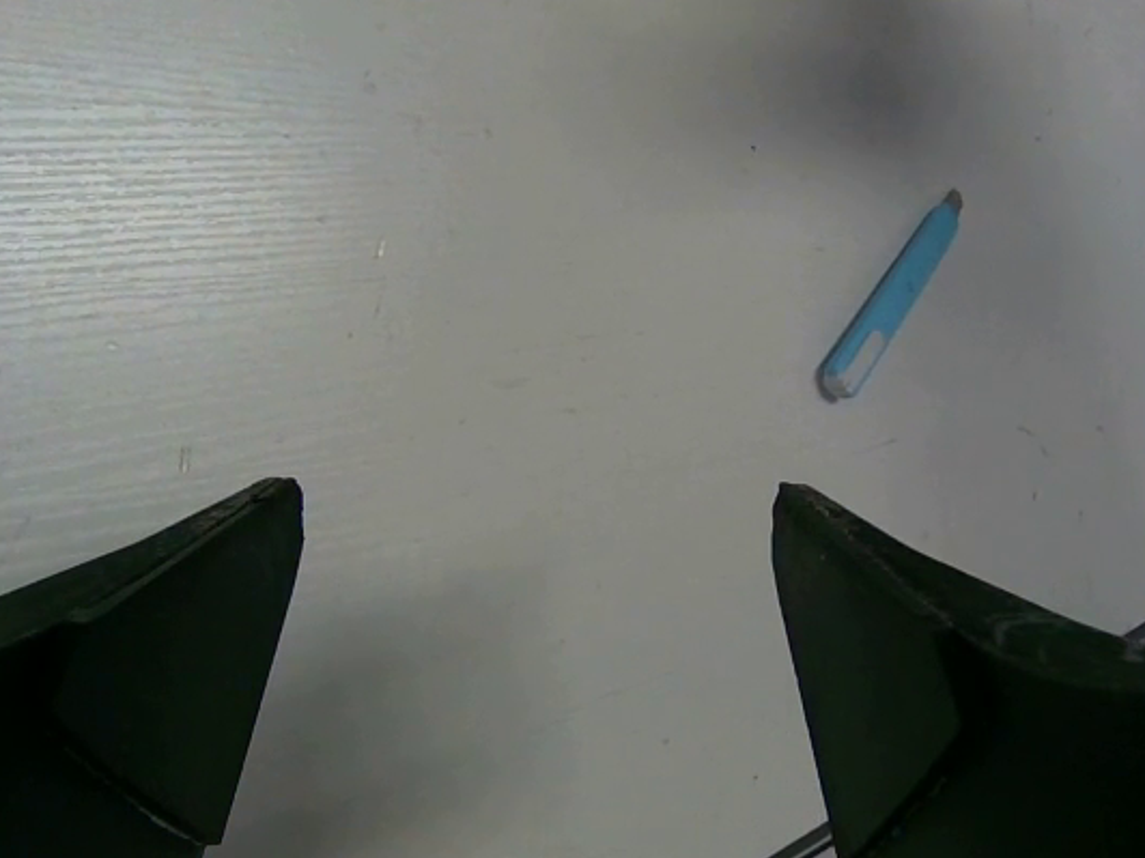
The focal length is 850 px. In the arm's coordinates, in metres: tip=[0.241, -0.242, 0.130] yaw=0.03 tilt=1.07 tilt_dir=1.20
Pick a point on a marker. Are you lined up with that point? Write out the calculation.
Marker: pixel (892, 295)
Going straight down, the gripper lands at: (312, 481)
Offset right in the image ≈ 0.253 m
Offset up in the image ≈ 0.079 m
Image right, in the arm's axes = (cos(yaw), sin(yaw)) = (cos(0.03), sin(0.03)) = (1.000, 0.030)
Image up, in the arm's axes = (-sin(yaw), cos(yaw)) = (-0.030, 1.000)
Move = offset right × image right + offset up × image up = 0.253 × (1.000, 0.030) + 0.079 × (-0.030, 1.000) = (0.251, 0.087) m
Target = tip + move = (0.241, -0.242) + (0.251, 0.087) = (0.492, -0.155) m
Length of the move = √(0.251² + 0.087²) = 0.266 m
Lined up (within 0.02 m)? 0.266 ≥ 0.02, so no
